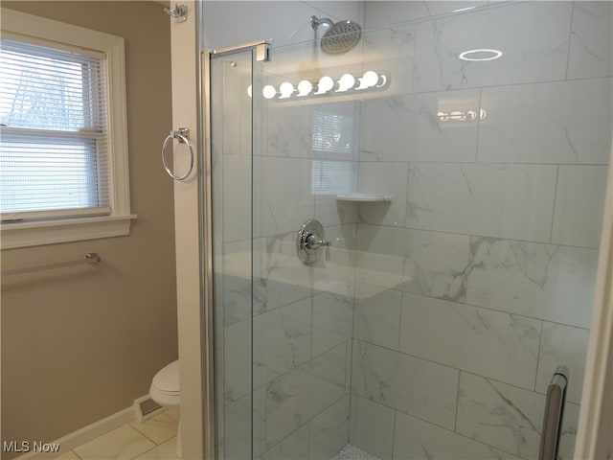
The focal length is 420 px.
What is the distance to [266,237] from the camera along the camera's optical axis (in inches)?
66.5

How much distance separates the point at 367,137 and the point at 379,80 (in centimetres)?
26

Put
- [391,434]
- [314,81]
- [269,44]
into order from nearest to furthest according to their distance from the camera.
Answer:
[269,44] < [314,81] < [391,434]

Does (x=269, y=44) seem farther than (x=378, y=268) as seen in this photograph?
No

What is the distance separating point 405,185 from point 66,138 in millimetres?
1684

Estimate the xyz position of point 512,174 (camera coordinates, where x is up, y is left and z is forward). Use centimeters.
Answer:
(22, -83, 169)

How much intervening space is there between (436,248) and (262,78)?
1.05 meters

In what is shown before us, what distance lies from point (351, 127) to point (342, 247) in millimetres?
581

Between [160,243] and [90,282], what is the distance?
1.46ft

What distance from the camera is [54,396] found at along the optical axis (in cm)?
214

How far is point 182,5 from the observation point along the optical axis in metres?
1.43

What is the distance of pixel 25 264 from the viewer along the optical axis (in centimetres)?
197

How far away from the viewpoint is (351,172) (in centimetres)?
204

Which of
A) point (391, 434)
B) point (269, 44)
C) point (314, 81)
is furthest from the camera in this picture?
point (391, 434)

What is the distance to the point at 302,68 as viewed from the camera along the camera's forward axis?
1739 millimetres

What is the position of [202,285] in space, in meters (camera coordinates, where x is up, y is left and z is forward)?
(-0.20, 0.39, 1.55)

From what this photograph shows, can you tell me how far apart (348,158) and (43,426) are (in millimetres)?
2023

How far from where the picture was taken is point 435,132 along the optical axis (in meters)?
1.85

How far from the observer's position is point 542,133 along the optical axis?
1611mm

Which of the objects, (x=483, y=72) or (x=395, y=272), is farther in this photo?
(x=395, y=272)

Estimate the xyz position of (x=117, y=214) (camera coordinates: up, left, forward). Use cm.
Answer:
(9, 103, 228)

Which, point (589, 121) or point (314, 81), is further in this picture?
point (314, 81)

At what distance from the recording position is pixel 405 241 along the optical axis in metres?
1.98
